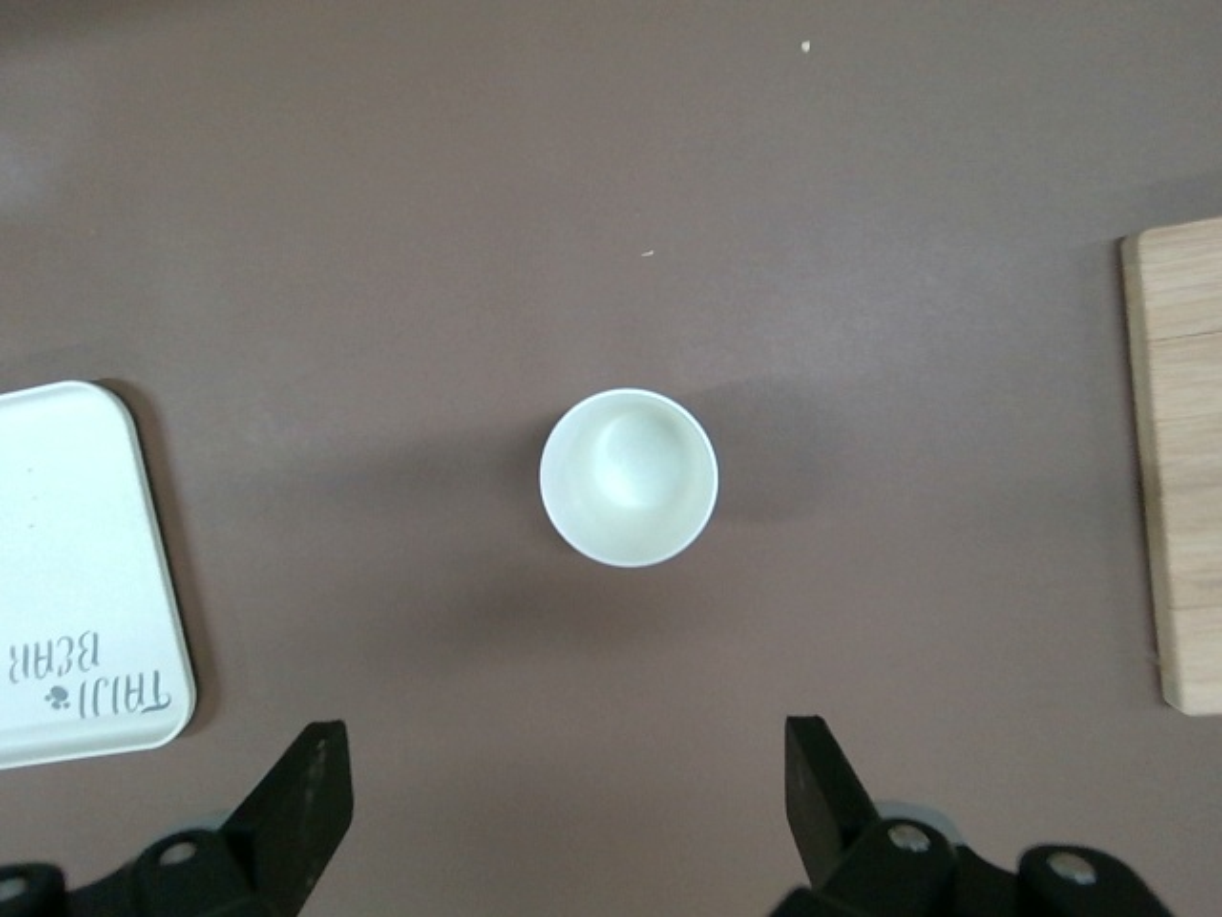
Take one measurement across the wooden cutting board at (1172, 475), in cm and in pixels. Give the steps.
True size ~ 23.4 cm
Edge pixels: (1172, 226), (1172, 703)
Size in pixels = 703 - 226 = 477 px
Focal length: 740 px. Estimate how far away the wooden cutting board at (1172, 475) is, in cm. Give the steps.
Depth = focal length * true size / size in pixels = 740 * 23.4 / 477 = 36.3 cm
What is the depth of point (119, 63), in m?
0.409
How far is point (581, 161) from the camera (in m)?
0.385
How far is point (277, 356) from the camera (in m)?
0.415
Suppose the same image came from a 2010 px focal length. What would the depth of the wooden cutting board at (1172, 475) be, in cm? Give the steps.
Depth = focal length * true size / size in pixels = 2010 * 23.4 / 477 = 98.6 cm
